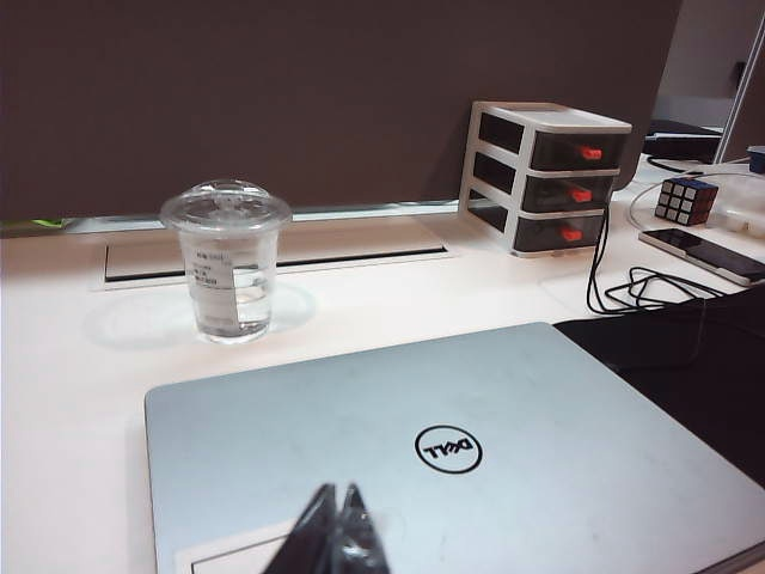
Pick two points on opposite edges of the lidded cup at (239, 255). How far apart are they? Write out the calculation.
Real size ≈ 13.0 cm
Edge pixels: (213, 180), (265, 331)
Size in pixels = √((265 - 213)² + (331 - 180)²) = 160 px
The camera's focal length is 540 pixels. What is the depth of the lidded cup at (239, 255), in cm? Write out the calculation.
Depth = focal length × real size / size in pixels = 540 × 13.0 / 160 = 43.9 cm
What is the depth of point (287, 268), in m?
0.580
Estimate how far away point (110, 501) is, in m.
0.293
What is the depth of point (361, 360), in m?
0.398
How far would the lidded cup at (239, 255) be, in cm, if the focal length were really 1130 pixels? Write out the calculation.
Depth = focal length × real size / size in pixels = 1130 × 13.0 / 160 = 91.8 cm
